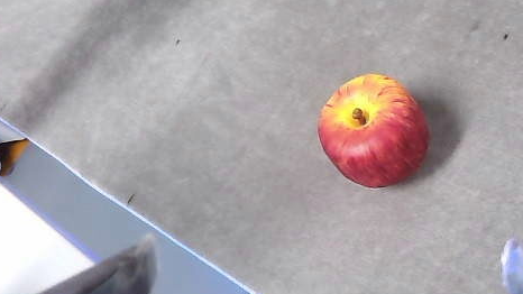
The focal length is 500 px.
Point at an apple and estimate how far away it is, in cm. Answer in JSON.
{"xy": [374, 135], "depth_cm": 31.1}
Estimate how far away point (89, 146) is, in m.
0.476
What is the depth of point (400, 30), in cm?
41.4
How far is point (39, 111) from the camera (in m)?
0.517
